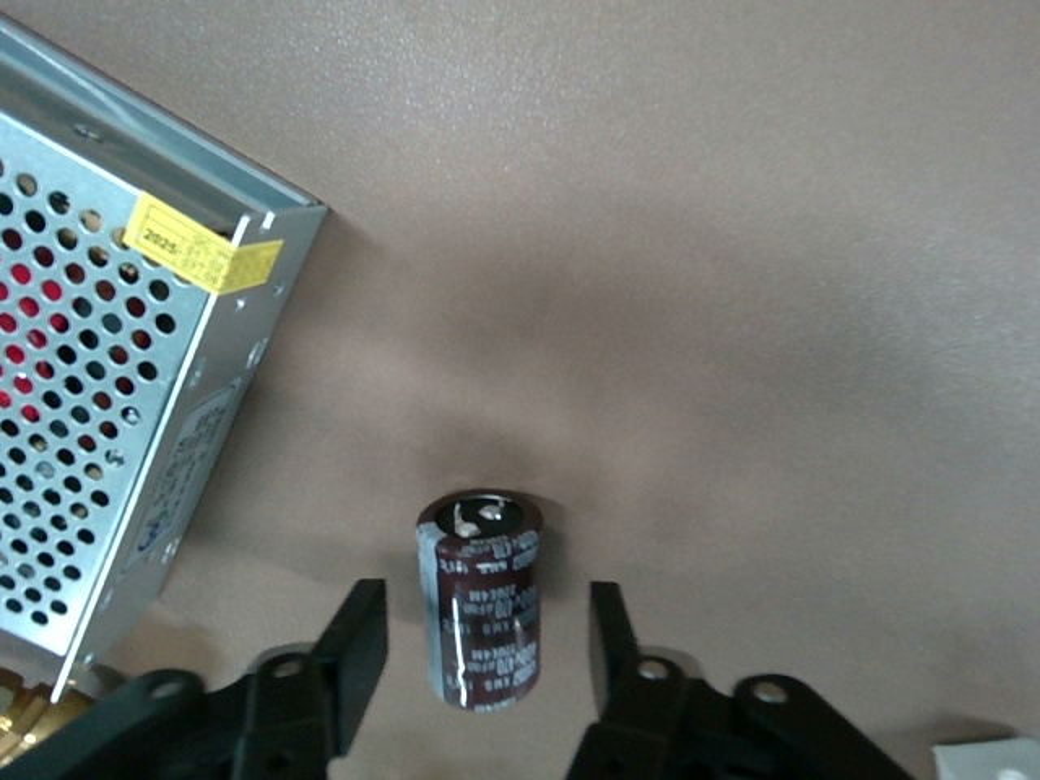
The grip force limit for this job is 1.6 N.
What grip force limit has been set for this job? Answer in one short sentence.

The grip force limit is 1.6 N.

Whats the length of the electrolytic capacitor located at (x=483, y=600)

5.3 centimetres

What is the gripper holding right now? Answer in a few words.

Nothing, its jaws are open.

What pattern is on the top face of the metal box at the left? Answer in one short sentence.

It has rows of small round holes punched through it.

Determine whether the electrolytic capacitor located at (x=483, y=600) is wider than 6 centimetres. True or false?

False

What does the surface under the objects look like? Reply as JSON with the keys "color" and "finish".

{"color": "brownish beige", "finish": "smooth with a slight sheen"}

